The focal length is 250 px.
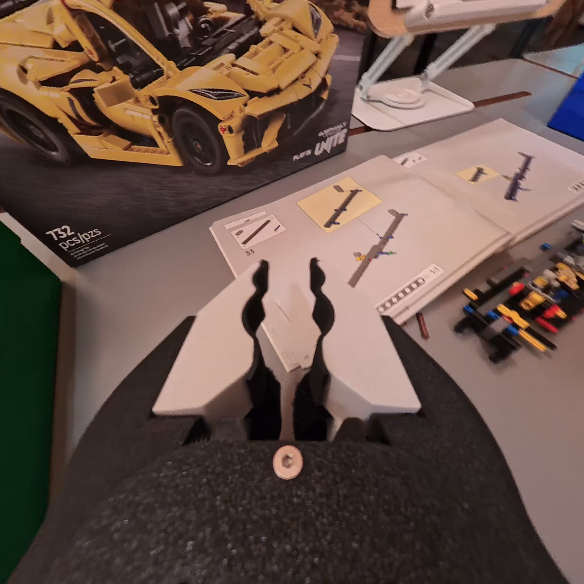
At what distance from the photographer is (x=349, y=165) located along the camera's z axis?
35.3 centimetres

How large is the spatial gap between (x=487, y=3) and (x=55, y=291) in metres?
0.58

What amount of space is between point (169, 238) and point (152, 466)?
0.27 meters

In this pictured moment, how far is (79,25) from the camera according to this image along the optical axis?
0.508ft

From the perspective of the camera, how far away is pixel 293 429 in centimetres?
17.6

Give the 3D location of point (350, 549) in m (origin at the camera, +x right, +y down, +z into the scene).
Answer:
(0.009, 0.041, 0.039)

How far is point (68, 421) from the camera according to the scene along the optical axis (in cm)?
17.9

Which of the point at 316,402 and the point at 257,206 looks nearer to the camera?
the point at 316,402

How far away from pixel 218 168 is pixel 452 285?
10.82 inches

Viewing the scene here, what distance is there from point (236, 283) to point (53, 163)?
0.655 ft

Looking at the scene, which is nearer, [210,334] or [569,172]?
[210,334]

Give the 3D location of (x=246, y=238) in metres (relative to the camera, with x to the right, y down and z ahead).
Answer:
(-0.050, -0.059, 0.274)

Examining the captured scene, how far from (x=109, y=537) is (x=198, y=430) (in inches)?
0.86

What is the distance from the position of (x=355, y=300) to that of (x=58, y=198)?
0.850ft

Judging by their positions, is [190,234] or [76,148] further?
[190,234]

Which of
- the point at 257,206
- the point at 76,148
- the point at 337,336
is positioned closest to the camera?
the point at 337,336

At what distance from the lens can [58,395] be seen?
189 mm

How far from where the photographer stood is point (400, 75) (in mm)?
2170

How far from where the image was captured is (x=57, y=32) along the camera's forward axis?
0.15m

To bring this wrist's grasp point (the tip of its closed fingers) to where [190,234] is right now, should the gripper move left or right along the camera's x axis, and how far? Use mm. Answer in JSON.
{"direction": "left", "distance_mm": 116}

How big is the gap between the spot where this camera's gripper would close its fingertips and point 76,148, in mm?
199

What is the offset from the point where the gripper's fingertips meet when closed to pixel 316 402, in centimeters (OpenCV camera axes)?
(1.8, 9.6, 2.7)

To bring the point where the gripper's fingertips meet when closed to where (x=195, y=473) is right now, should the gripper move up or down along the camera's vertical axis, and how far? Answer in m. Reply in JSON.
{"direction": "down", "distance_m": 0.050}

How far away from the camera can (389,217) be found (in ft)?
0.92

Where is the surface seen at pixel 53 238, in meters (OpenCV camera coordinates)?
(-0.217, -0.049, 0.223)

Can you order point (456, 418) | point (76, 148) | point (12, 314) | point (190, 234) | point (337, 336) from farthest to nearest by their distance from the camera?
point (190, 234) → point (76, 148) → point (12, 314) → point (337, 336) → point (456, 418)

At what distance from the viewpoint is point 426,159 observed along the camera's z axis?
0.35 m
